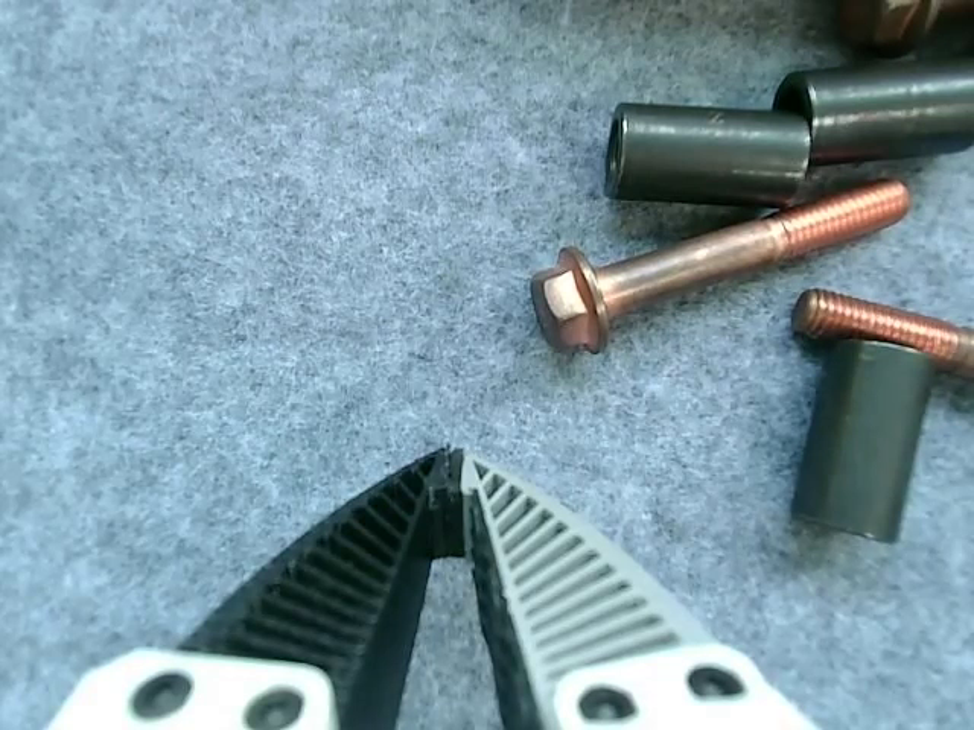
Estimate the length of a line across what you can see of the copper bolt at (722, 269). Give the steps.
True size ≈ 6.5 cm
Edge pixels: (536, 309), (855, 241)
Size in pixels = √((855 − 536)² + (309 − 241)²) = 326 px
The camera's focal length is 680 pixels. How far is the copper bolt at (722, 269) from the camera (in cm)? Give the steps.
Distance from the camera = focal length × true size ÷ size in pixels = 680 × 6.5 ÷ 326 = 13.6 cm
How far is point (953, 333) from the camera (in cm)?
12.4
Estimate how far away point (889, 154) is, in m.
0.13
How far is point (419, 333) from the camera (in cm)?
13.4
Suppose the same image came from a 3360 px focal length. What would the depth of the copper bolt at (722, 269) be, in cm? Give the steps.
Distance from the camera = focal length × true size ÷ size in pixels = 3360 × 6.5 ÷ 326 = 67.0 cm
